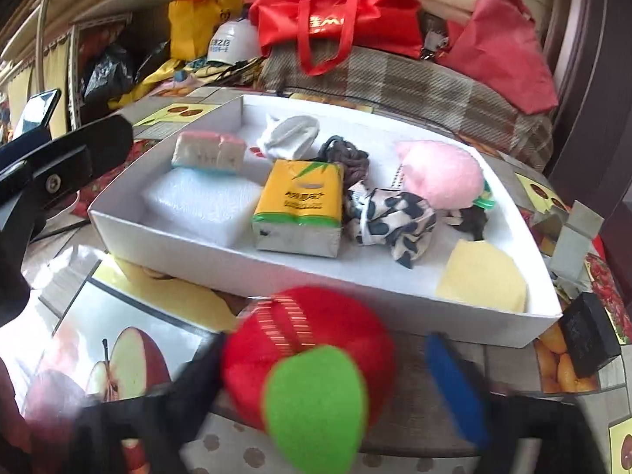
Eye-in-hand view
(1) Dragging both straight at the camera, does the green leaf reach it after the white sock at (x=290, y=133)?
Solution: No.
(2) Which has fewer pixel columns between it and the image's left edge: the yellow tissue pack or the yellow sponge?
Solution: The yellow tissue pack.
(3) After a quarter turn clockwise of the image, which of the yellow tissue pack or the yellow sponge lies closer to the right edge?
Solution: The yellow tissue pack.
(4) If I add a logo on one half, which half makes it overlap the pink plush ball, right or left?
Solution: Right.
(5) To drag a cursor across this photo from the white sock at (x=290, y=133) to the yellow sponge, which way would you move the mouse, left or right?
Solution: Right.
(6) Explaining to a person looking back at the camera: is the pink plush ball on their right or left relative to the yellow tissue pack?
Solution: Left.
